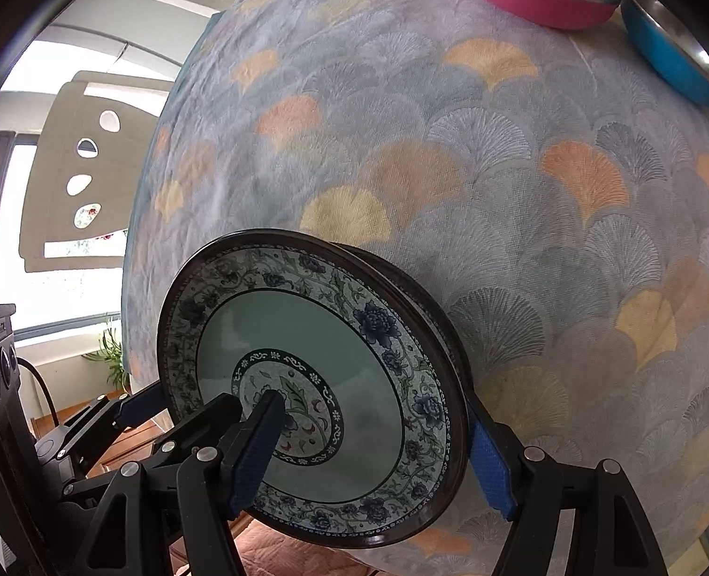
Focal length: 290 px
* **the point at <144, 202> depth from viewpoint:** 269mm
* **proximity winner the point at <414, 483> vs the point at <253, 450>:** the point at <253, 450>
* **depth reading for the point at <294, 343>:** 117mm
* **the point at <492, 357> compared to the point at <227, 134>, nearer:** the point at <492, 357>
